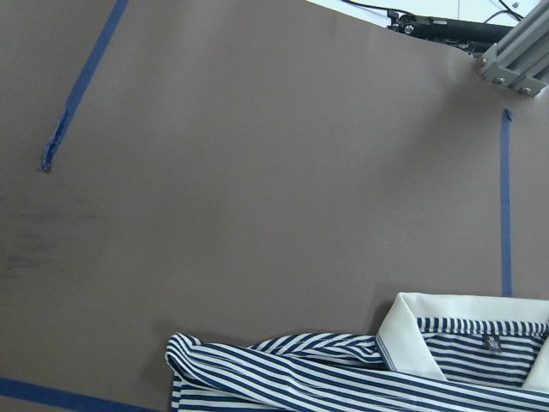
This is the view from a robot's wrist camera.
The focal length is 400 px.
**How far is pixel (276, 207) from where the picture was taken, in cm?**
33.0 centimetres

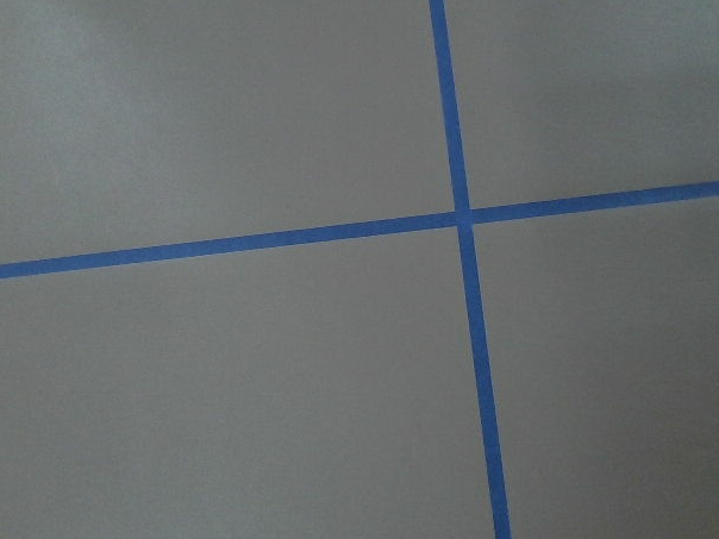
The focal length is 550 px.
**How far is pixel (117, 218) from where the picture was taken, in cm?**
38.9 centimetres

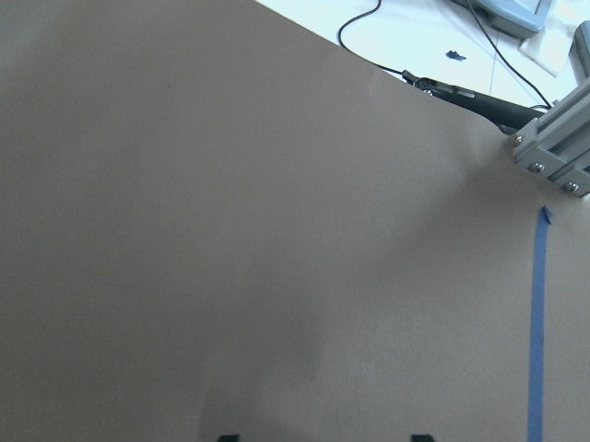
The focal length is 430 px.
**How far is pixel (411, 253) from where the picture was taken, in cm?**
27.1 centimetres

